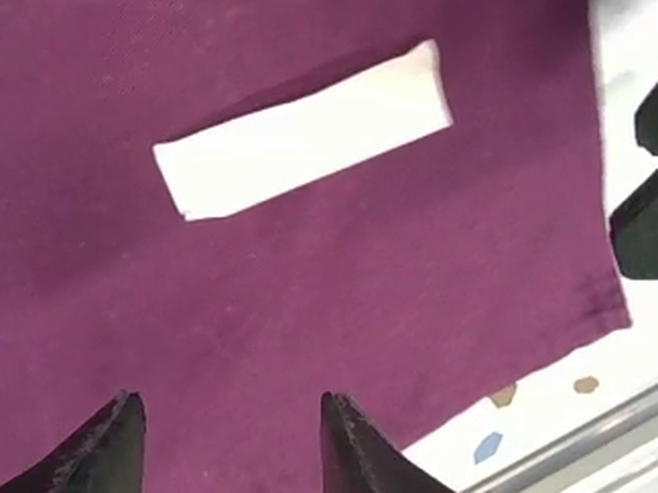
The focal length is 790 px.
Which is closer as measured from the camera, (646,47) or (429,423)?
(646,47)

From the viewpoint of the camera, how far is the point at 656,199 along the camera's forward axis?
14.7 cm

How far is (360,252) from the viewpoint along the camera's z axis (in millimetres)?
217

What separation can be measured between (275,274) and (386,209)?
3.5 cm

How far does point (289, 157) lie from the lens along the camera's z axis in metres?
0.19

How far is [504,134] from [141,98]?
10.0cm

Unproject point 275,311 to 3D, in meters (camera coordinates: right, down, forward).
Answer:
(-0.015, 0.018, 0.215)

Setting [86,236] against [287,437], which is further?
[287,437]

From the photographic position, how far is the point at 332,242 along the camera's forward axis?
212 millimetres

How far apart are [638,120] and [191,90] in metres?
0.10

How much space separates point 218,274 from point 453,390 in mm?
96

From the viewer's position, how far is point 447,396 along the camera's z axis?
257 mm

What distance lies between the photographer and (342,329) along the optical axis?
0.745 feet

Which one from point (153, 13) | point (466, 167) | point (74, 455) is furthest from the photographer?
point (466, 167)

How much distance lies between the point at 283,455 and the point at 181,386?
1.78 inches

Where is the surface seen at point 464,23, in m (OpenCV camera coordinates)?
(0.033, -0.055, 0.199)

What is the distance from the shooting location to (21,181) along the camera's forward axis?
171 mm

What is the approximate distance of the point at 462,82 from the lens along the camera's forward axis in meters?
0.21

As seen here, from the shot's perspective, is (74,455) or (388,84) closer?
(74,455)

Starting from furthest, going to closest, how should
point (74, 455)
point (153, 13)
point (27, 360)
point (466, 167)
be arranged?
point (466, 167) → point (27, 360) → point (153, 13) → point (74, 455)

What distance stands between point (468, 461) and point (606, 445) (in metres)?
0.07

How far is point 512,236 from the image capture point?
23.8 cm

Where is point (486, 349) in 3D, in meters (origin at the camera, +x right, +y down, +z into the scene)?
(0.050, 0.033, 0.254)
